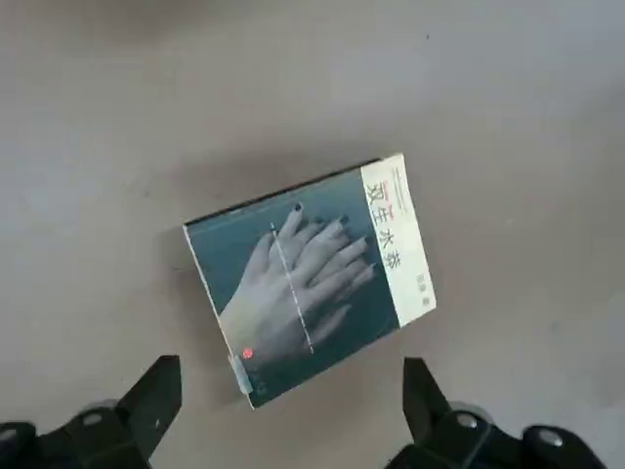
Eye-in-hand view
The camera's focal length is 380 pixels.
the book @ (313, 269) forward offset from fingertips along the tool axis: 18.2cm
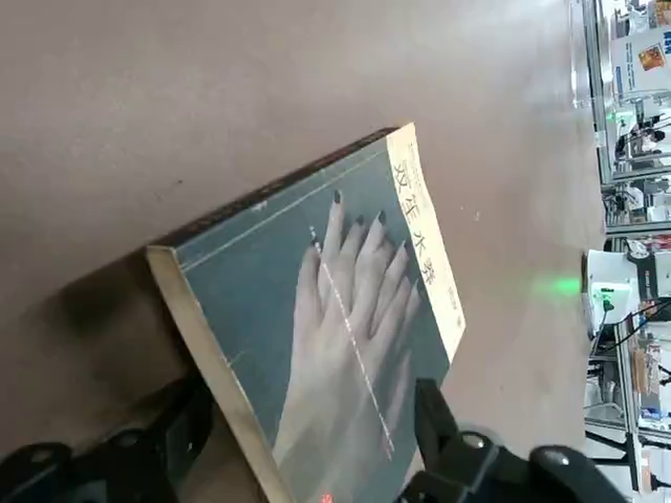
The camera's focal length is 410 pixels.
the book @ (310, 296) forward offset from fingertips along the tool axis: 1.1cm
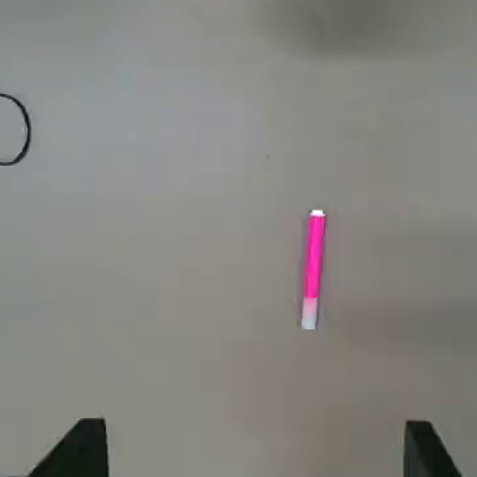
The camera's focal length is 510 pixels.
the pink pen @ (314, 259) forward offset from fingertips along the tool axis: 41.0cm
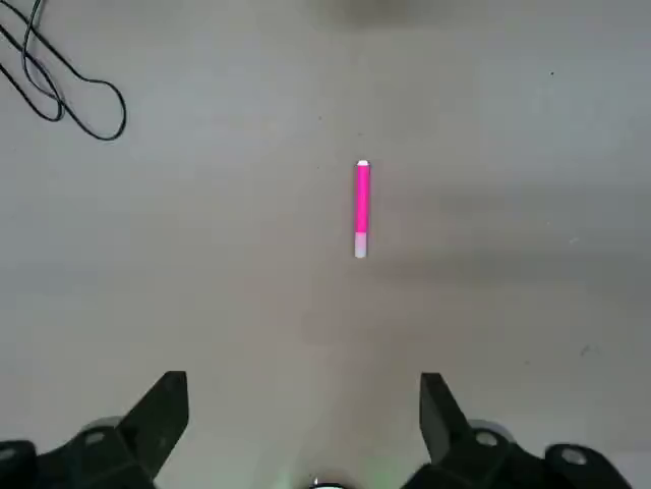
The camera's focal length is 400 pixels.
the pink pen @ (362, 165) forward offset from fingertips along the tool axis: 39.1cm
